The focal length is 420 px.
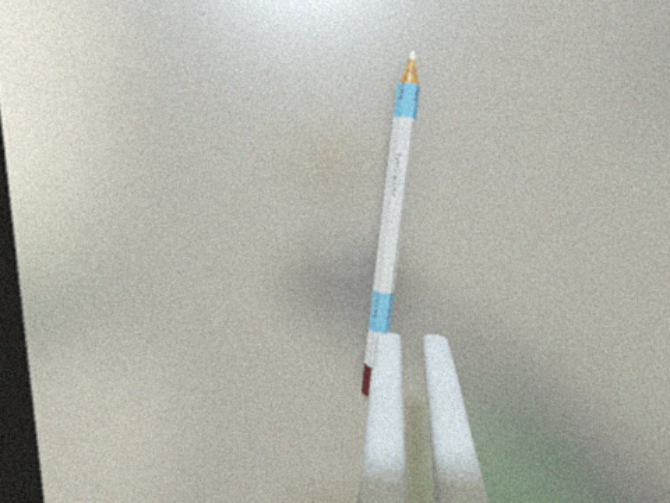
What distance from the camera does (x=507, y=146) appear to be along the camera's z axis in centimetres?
17.3

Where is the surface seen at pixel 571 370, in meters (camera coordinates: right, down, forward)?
(0.114, 0.057, 0.195)

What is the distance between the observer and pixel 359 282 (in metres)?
0.185

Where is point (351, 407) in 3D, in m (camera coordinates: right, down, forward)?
(0.008, 0.072, 0.197)

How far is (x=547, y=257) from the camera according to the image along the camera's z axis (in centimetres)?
18.3

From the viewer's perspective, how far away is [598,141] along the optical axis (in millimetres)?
173

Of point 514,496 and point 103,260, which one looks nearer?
point 103,260

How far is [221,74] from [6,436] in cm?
78.9

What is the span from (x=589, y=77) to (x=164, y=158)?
0.177 meters

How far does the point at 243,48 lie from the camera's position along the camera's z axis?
0.546ft

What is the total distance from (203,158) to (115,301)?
0.071 m

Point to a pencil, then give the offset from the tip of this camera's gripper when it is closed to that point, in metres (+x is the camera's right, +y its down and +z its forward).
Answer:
(392, 211), offset (0.001, -0.042, 0.049)

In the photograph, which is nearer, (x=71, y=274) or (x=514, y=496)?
(x=71, y=274)

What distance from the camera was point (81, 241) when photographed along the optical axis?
0.181 m

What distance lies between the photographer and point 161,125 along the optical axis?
172 millimetres

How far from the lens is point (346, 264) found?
18.4 cm

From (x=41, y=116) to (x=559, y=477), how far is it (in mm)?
281
